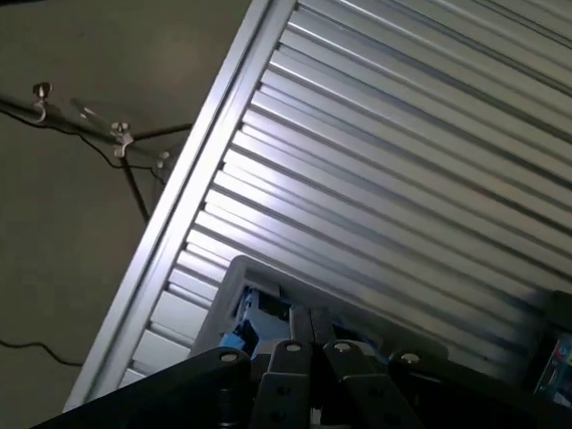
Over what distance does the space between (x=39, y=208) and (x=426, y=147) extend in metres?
1.195

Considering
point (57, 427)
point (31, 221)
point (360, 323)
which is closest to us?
point (57, 427)

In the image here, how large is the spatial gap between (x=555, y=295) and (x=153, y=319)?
14.52 inches

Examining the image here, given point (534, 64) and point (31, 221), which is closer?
point (534, 64)

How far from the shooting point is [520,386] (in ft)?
1.185

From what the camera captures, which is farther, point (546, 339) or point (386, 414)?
point (546, 339)

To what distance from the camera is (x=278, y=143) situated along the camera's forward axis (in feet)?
1.184

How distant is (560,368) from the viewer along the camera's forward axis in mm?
342

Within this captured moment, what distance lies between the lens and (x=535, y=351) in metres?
0.360

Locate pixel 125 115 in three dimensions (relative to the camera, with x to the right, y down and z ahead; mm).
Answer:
(-485, -301, 1179)

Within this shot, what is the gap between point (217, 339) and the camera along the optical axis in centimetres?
34.9

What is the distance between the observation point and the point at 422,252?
1.209 ft

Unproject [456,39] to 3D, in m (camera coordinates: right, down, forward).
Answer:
(0.158, -0.162, 0.364)

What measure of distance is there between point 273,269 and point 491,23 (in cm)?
30.5

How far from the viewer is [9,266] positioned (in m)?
1.175

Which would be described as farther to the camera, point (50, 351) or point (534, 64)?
point (50, 351)

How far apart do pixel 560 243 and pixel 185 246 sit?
351mm

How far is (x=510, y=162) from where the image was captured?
14.55 inches

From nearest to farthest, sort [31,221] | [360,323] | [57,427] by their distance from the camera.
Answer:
1. [57,427]
2. [360,323]
3. [31,221]

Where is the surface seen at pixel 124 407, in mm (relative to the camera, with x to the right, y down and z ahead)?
(-33, 39, 80)

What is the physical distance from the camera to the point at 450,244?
37.0 cm

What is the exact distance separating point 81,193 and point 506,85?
1154 mm

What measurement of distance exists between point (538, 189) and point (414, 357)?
340mm
